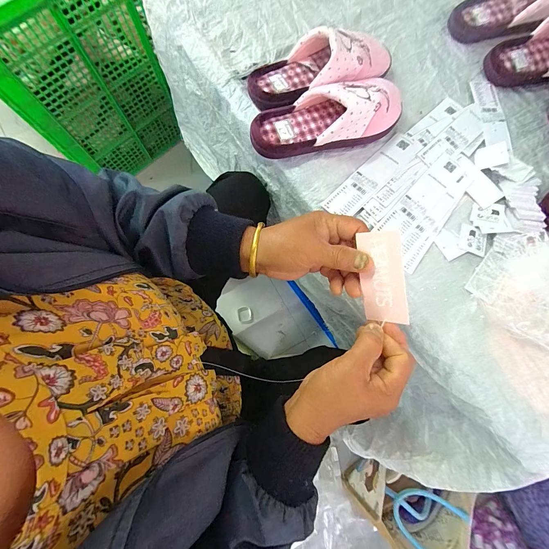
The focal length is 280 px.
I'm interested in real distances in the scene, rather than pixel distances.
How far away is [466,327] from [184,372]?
0.359 m

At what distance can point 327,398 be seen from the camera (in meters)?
0.250

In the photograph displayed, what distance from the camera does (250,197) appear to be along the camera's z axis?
1.795 feet

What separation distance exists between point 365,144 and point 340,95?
0.092m

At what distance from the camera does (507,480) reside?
0.362 meters

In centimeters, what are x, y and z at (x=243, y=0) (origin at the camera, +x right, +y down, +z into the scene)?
(-5.8, -51.1, 51.5)

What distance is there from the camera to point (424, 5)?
521 mm

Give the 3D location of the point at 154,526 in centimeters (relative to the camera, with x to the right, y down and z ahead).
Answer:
(-7.2, 15.0, 16.5)

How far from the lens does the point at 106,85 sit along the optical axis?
2.377 ft

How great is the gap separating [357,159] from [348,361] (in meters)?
0.323

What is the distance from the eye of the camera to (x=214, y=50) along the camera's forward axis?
18.64 inches

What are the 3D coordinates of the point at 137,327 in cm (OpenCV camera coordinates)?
(-11.4, 4.4, 23.1)

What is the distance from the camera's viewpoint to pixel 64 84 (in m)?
0.653

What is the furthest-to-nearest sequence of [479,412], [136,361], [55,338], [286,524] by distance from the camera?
[479,412], [286,524], [136,361], [55,338]

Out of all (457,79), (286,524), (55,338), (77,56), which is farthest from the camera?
(77,56)

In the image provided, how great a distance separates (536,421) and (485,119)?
17.90 inches

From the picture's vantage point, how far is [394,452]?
0.513 meters

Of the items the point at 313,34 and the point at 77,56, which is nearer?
the point at 313,34

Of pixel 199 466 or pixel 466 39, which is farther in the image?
pixel 466 39

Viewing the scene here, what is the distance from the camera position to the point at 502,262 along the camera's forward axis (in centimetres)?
38.3

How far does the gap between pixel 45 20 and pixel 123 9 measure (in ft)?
0.558

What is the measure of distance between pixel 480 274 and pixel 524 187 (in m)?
0.160

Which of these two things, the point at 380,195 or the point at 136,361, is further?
the point at 380,195
